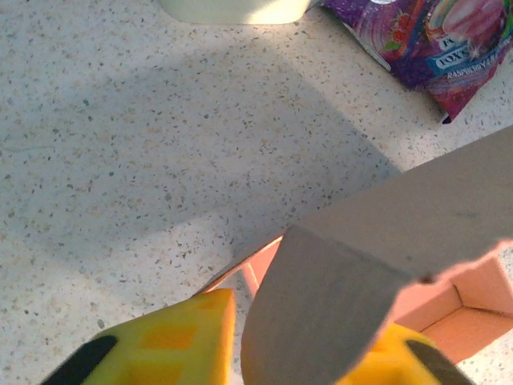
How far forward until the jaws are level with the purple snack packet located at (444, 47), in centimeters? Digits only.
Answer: 20.3
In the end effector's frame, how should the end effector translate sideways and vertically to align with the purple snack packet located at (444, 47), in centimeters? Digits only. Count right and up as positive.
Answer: (+14.3, +6.4)
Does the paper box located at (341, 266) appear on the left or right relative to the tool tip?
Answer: right
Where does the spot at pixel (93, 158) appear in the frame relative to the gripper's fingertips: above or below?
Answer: above
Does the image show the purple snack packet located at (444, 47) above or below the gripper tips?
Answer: above
